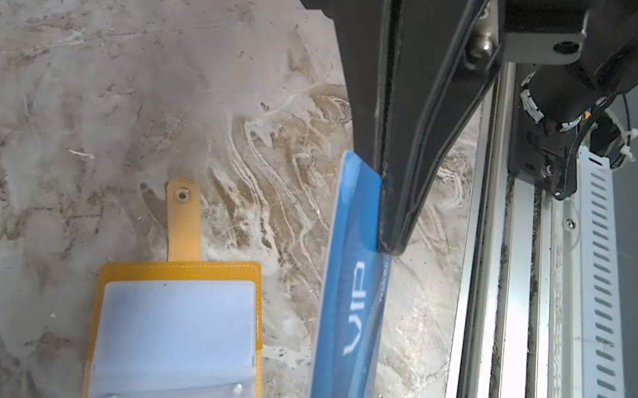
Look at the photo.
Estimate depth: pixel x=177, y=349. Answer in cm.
28.5 cm.
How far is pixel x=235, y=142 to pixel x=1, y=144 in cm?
Close to 16.1 cm.
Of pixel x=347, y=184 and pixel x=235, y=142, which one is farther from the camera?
My answer is pixel x=235, y=142.
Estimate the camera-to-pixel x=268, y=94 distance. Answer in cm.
39.4 cm from the camera.
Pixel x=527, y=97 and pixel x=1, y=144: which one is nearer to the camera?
It looks like pixel x=1, y=144 is nearer.
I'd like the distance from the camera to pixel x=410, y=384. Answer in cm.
About 31.4 cm.
